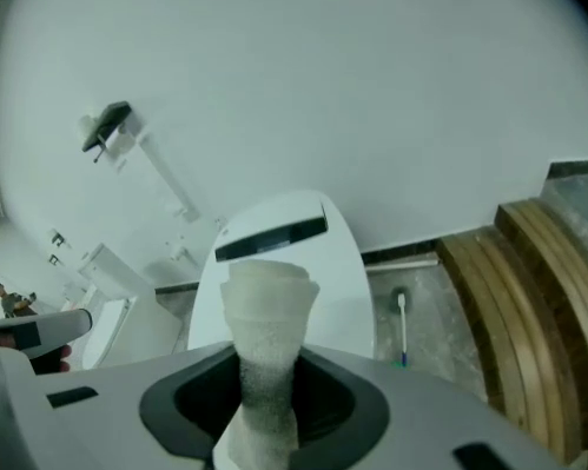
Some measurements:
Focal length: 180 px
Guess how far the cloth is from the lens. approx. 7.7 centimetres
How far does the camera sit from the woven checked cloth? I'd need a view that shows the woven checked cloth, and this one doesn't.
From where this photo was taken, how far away is pixel x=170, y=336? approx. 82.6 centimetres
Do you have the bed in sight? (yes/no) no
need distance pixel x=337, y=170 to pixel x=349, y=159 approx. 5.2 centimetres
